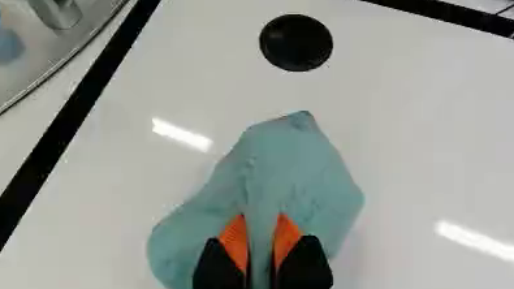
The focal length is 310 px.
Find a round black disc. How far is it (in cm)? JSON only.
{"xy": [296, 42], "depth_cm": 36.8}
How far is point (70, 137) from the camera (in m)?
0.370
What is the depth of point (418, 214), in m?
0.290
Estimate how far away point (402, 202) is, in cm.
29.5
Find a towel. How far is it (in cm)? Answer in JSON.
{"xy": [285, 176], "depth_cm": 17.0}
